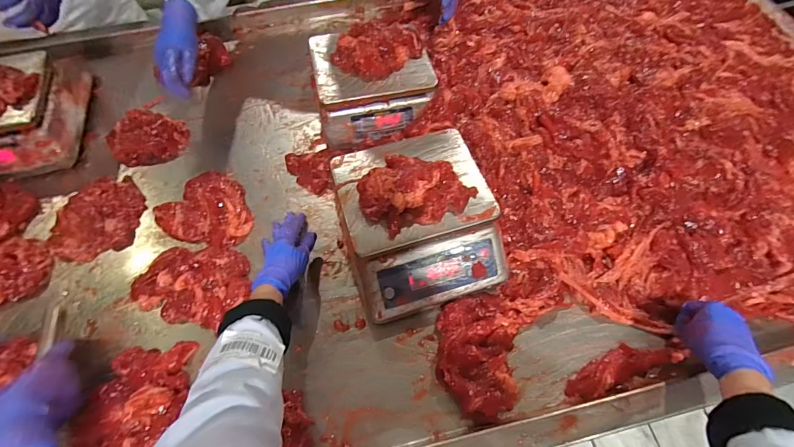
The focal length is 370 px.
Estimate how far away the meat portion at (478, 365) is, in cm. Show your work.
Edges: (478, 293), (478, 422)
True size: about 18.6 cm
Size in the image = 422 - 293 = 129 px
Depth = focal length * true size / size in the image = 370 * 18.6 / 129 = 53.3 cm
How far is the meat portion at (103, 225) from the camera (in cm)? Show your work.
Edges: (57, 212), (144, 211)
True size: about 15.8 cm
Size in the image = sqrt((144 - 57)^2 + (212 - 211)^2) = 87 px
Depth = focal length * true size / size in the image = 370 * 15.8 / 87 = 67.2 cm
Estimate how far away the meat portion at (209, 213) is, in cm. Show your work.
Edges: (152, 210), (250, 210)
True size: about 17.8 cm
Size in the image = 250 - 152 = 98 px
Depth = focal length * true size / size in the image = 370 * 17.8 / 98 = 67.2 cm
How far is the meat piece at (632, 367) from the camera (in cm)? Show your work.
Edges: (568, 398), (681, 347)
True size: about 17.6 cm
Size in the image = sqrt((681 - 568)^2 + (398 - 347)^2) = 124 px
Depth = focal length * true size / size in the image = 370 * 17.6 / 124 = 52.5 cm
